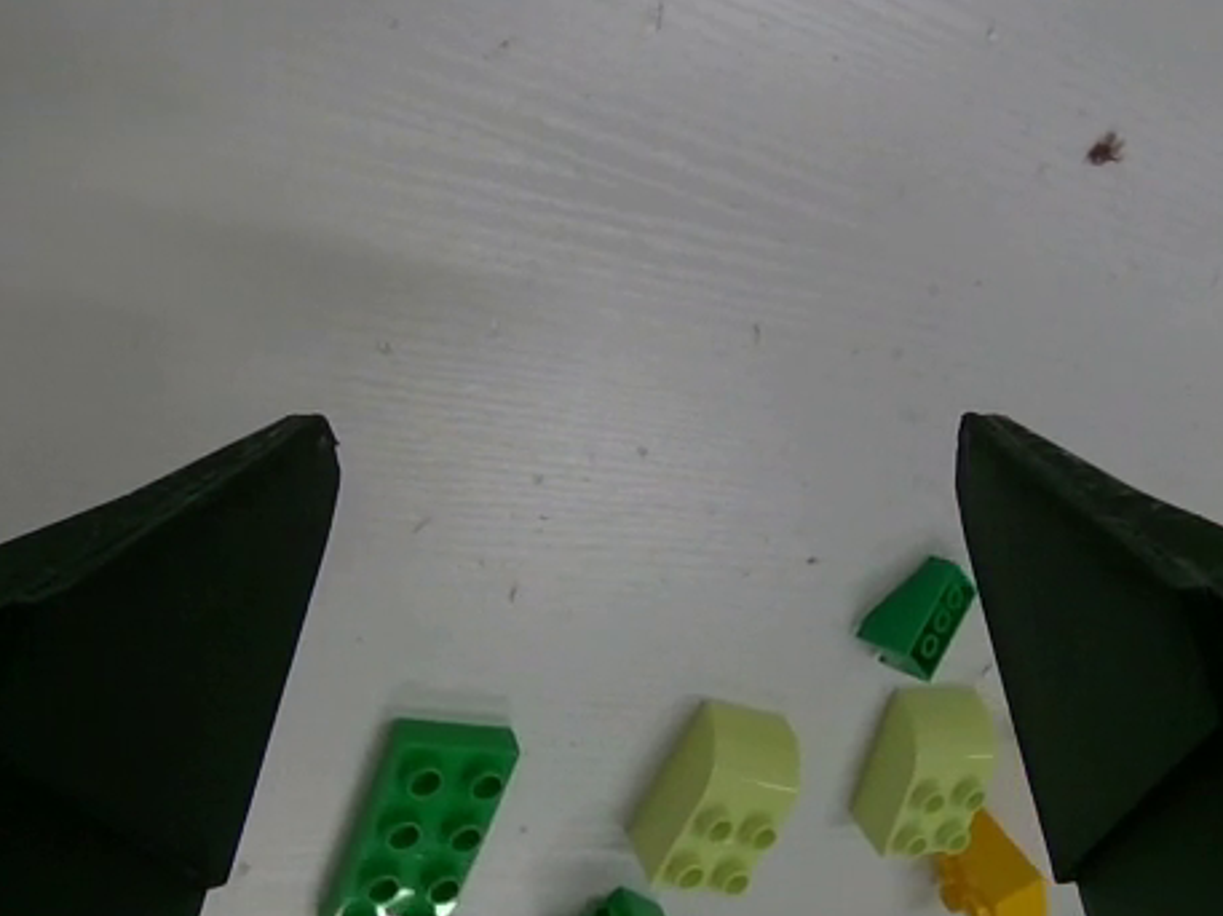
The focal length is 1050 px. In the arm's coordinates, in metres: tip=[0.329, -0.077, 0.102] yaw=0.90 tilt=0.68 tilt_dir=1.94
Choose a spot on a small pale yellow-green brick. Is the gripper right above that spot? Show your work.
Small pale yellow-green brick: at (919, 796)
Spot straight below the gripper: (494, 279)
Error right in the picture ~ 0.113 m
Error up in the picture ~ -0.170 m
Picture right, in the arm's axes = (cos(yaw), sin(yaw)) = (cos(0.90), sin(0.90)) = (0.622, 0.783)
Picture up, in the arm's axes = (-sin(yaw), cos(yaw)) = (-0.783, 0.622)
Move = error right * picture right + error up * picture up = 0.113 * (0.622, 0.783) + (-0.170) * (-0.783, 0.622) = (0.203, -0.017) m
New position = tip + move = (0.329, -0.077) + (0.203, -0.017) = (0.532, -0.094) m
Distance to move = sqrt(0.203**2 + (-0.017)**2) = 0.204 m
Lined up (within 0.02 m)? 0.204 >= 0.02, so no
